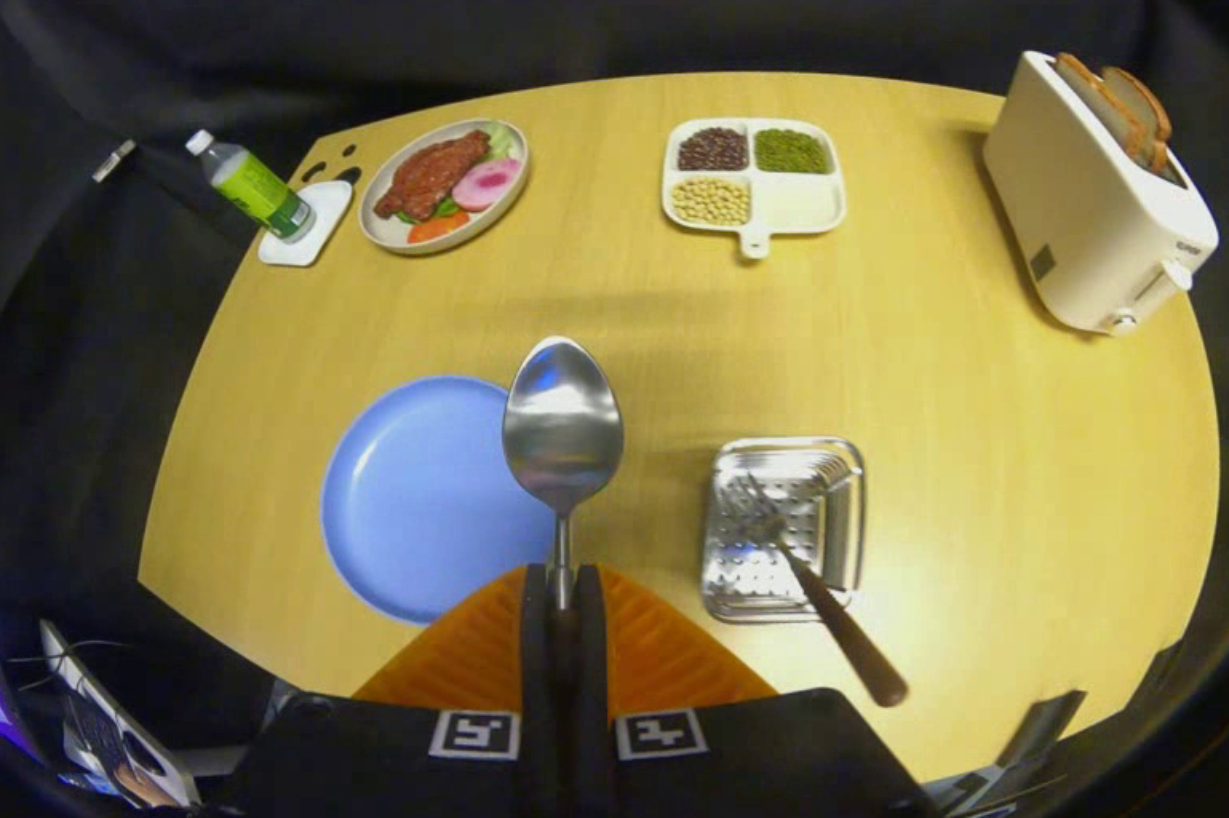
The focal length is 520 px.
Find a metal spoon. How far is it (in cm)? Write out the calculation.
Pixel: (560, 427)
Endpoints: (522, 485), (620, 453)
Apparent size = √((620 - 522)² + (485 - 453)²) = 103 px
Actual size ≈ 3.1 cm
Depth = focal length × actual size / apparent size = 520 × 3.1 / 103 = 15.7 cm
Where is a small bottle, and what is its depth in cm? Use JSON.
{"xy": [240, 176], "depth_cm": 47.7}
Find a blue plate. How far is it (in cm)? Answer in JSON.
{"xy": [432, 520], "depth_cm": 36.7}
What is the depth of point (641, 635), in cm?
10.1
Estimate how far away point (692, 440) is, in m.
0.339
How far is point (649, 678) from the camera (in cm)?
8.3
